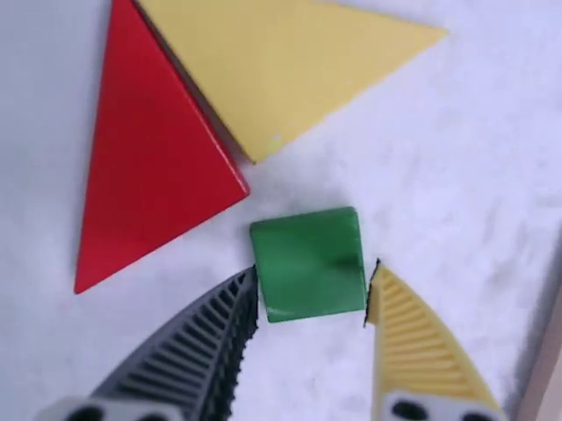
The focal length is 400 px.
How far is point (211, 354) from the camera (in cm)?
8.9
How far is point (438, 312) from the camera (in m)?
0.15
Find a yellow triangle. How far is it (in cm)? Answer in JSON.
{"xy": [281, 61], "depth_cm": 11.5}
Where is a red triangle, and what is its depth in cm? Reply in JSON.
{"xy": [150, 167], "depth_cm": 12.2}
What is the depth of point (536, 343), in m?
0.15
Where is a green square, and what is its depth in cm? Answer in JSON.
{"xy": [307, 250], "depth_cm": 12.8}
